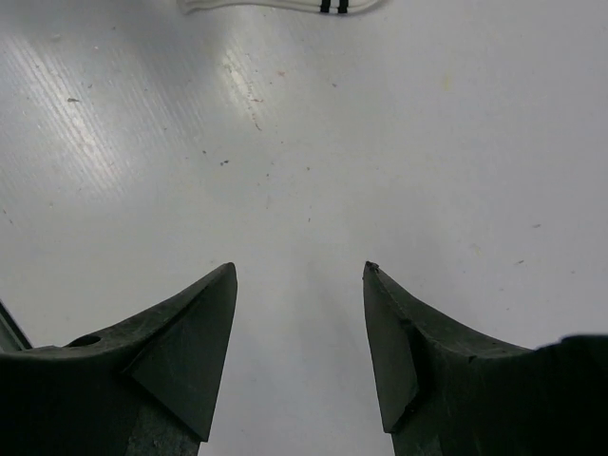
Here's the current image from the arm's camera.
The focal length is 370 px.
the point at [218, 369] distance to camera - 5 inches
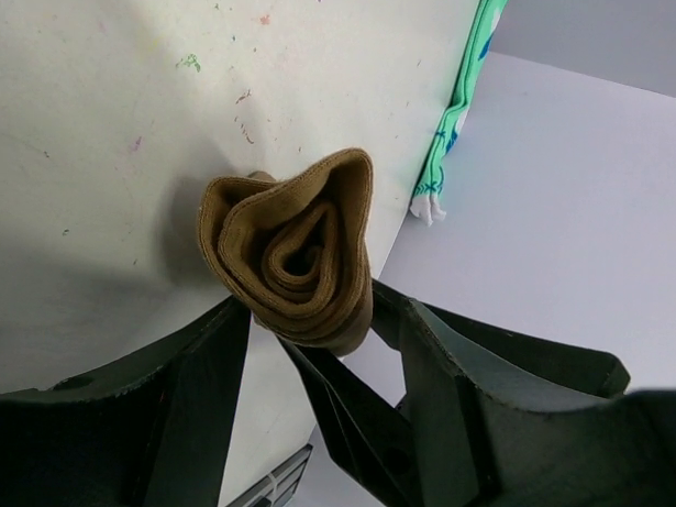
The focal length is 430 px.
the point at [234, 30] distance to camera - 5 inches
